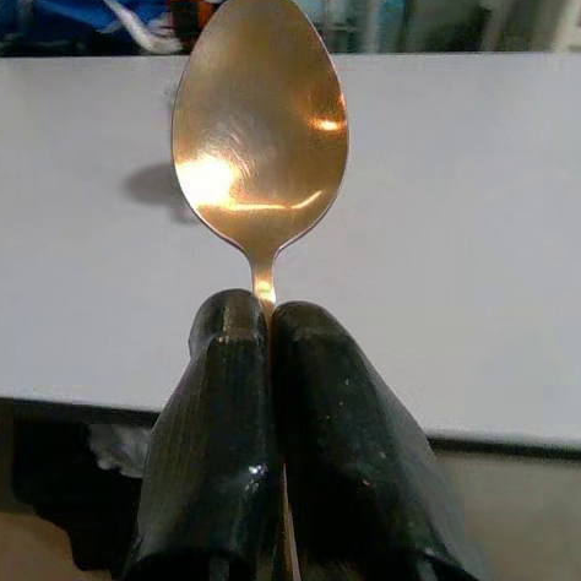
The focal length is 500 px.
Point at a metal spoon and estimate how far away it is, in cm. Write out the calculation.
Location: (260, 109)
Edge pixels: (175, 102), (337, 190)
Size in pixels = √((337 - 175)² + (190 - 102)²) = 184 px
Physical size ≈ 4.5 cm
Distance = focal length · physical size / size in pixels = 500 · 4.5 / 184 = 12.2 cm
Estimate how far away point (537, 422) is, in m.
0.204
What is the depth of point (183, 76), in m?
0.117
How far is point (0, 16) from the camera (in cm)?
87.6
